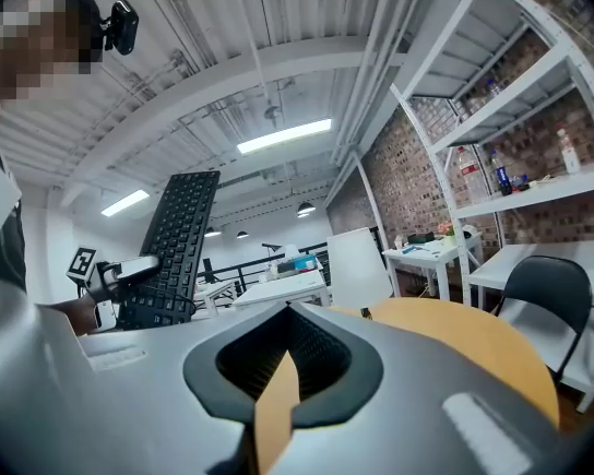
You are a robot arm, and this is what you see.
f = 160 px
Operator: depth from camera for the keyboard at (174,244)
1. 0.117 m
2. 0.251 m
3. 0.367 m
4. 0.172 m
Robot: 2
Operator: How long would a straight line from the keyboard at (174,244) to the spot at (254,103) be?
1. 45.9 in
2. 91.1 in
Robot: 2
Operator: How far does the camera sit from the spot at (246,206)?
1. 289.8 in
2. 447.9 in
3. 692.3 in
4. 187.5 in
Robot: 4
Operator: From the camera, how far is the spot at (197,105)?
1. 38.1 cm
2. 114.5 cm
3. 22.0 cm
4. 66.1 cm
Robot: 2
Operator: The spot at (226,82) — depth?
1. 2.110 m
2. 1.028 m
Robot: 2
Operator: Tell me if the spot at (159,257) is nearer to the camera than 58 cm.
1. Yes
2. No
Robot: 1
